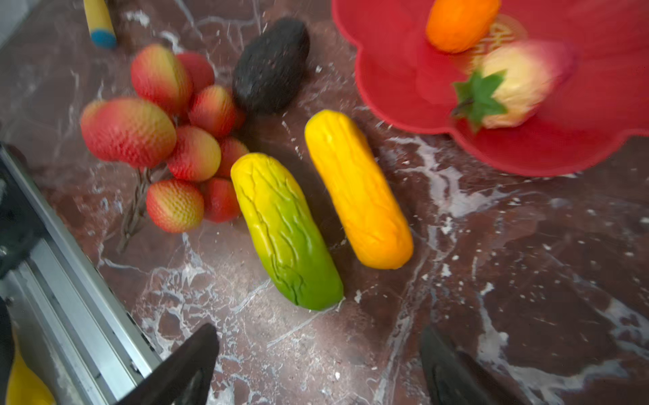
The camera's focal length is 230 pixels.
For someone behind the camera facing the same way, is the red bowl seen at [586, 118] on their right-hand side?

yes

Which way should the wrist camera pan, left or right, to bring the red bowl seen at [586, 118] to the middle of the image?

right

